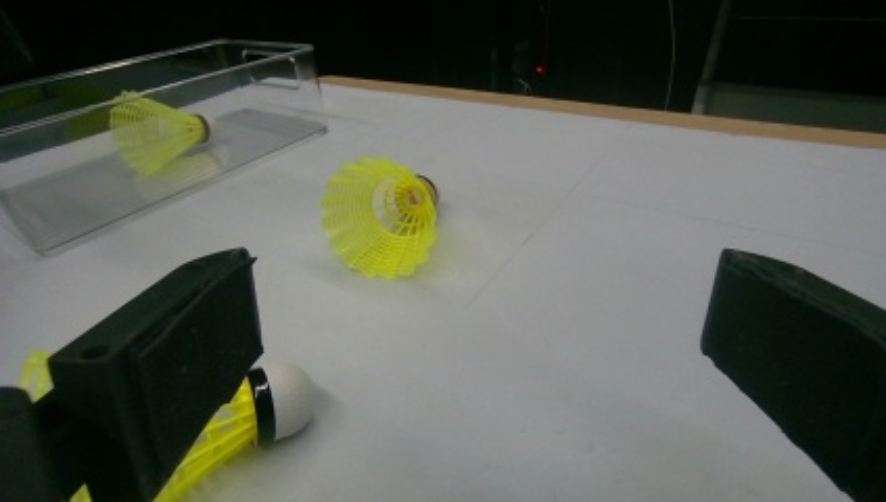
- Would you mind estimating how wide the yellow shuttlecock @ [379, 199] is, in centimeters?
- 6.0 centimeters.
